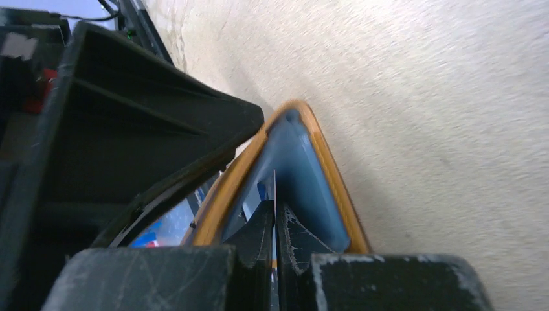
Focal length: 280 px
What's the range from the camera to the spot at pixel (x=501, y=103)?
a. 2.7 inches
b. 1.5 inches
a
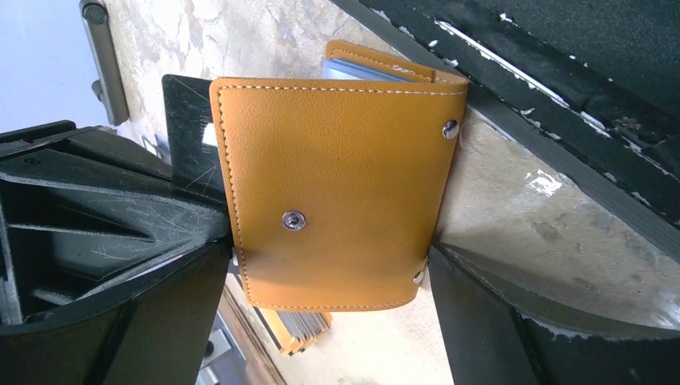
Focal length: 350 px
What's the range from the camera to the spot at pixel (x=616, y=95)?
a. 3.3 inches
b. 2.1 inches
a
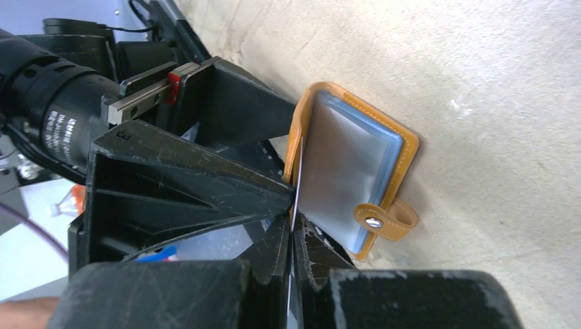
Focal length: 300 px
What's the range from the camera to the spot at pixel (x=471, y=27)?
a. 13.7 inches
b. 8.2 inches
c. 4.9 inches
c
